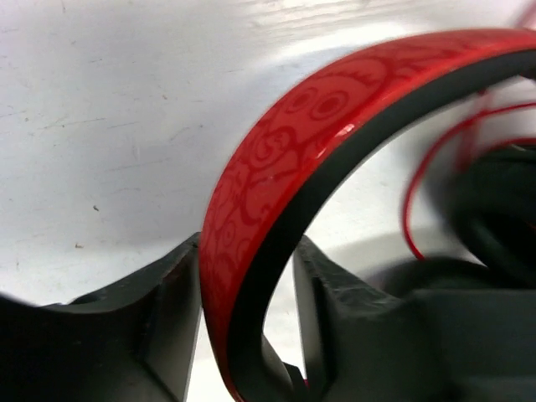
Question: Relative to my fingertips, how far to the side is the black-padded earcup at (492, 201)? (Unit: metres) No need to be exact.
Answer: right 0.11

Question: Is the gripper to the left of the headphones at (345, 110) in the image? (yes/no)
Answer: yes

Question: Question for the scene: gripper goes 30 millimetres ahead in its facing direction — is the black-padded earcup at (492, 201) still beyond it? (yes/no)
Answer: no

